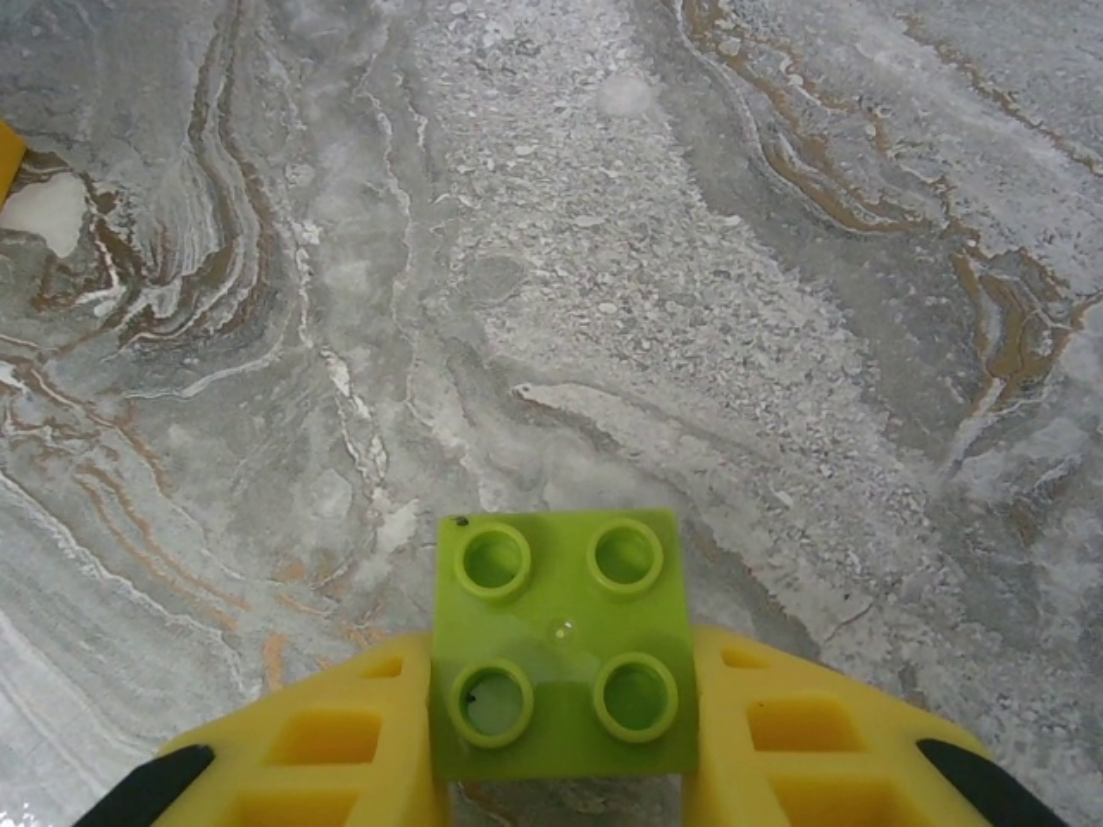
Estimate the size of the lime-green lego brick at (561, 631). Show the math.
True size ≈ 3.0 cm
Endpoints: (557, 514), (566, 776)
Size in the image = √((566 - 557)² + (776 - 514)²) = 262 px
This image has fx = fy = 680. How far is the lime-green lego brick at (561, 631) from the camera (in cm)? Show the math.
Depth = focal length · true size / size in the image = 680 · 3.0 / 262 = 7.8 cm
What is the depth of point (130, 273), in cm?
13.7
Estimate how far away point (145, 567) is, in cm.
11.6
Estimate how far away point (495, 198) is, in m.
0.141
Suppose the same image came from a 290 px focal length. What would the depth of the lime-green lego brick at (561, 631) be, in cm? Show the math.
Depth = focal length · true size / size in the image = 290 · 3.0 / 262 = 3.3 cm
